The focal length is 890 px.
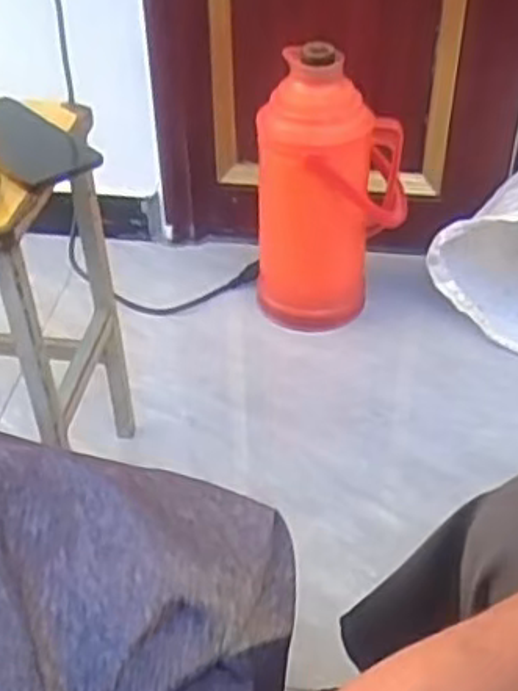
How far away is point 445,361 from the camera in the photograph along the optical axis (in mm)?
1265

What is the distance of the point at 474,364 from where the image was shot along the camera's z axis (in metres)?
1.263

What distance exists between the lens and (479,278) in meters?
1.408

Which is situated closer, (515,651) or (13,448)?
(515,651)

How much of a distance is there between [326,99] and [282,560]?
72.8 centimetres

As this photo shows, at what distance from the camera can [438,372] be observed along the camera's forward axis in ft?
4.100

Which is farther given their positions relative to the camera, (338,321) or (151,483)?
(338,321)

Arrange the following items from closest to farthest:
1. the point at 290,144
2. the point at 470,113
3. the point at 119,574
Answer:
1. the point at 119,574
2. the point at 290,144
3. the point at 470,113

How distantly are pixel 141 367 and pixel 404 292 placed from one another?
44.1 cm

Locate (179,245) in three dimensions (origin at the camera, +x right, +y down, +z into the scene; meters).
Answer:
(-0.131, -0.162, 1.489)

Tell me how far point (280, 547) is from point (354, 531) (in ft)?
1.600

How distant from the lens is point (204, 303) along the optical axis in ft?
4.476

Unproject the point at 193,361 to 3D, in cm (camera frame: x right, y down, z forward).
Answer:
(-9.3, 2.3, 126.5)

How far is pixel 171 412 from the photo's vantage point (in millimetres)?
1190

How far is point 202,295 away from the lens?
1.378m

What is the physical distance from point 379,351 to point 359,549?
1.175 ft

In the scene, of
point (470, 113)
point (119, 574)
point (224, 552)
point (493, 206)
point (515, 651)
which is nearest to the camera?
point (515, 651)

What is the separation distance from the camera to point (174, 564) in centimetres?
47.5

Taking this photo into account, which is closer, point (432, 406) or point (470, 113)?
point (432, 406)

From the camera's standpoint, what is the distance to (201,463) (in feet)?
3.634

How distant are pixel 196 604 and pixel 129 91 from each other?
986 millimetres

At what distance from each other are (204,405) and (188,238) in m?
0.383

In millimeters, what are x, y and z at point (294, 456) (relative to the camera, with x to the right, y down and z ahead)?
(46, 142, 1128)
